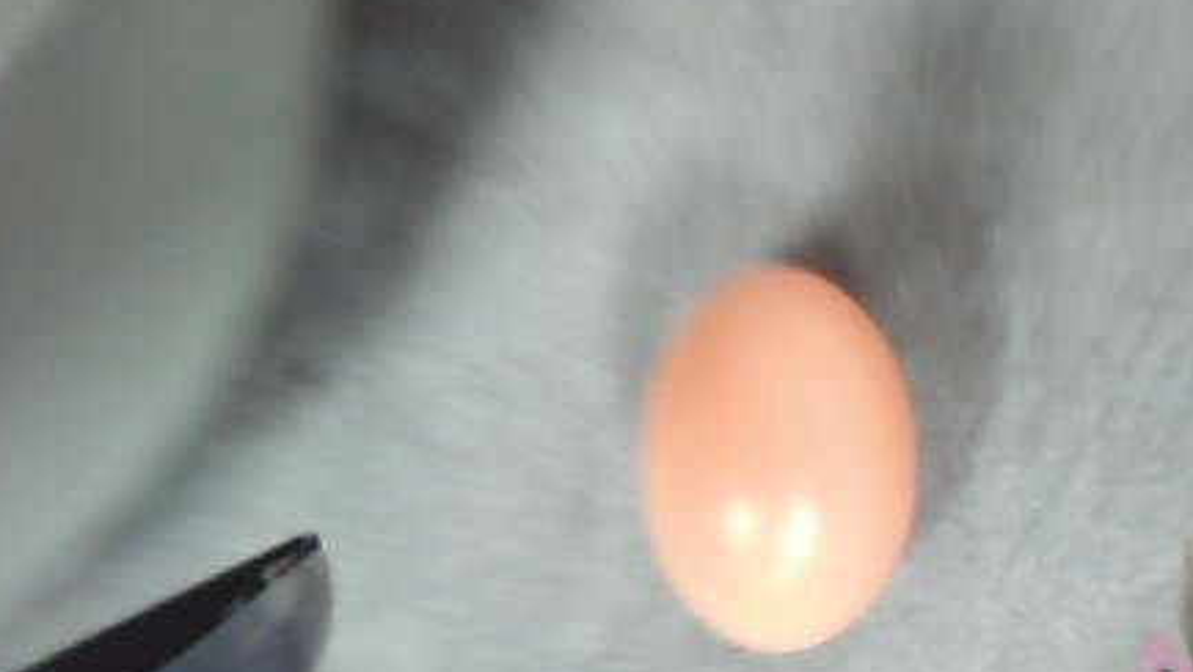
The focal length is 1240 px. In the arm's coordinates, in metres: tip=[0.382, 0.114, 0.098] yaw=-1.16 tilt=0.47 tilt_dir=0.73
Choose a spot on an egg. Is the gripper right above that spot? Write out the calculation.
Egg: pixel (775, 453)
Going straight down, the gripper lands at: (831, 535)
Gap right in the picture ≈ -0.008 m
Gap up in the picture ≈ 0.012 m
Picture right, in the arm's axes = (cos(yaw), sin(yaw)) = (cos(-1.16), sin(-1.16)) = (0.399, -0.917)
Picture up, in the arm's axes = (-sin(yaw), cos(yaw)) = (0.917, 0.399)
Move = gap right × picture right + gap up × picture up = -0.008 × (0.399, -0.917) + 0.012 × (0.917, 0.399) = (0.008, 0.012) m
Target = tip + move = (0.382, 0.114) + (0.008, 0.012) = (0.390, 0.126) m
Distance to move = √(0.008² + 0.012²) = 0.014 m
Lined up (within 0.02 m)? 0.014 < 0.02, so yes
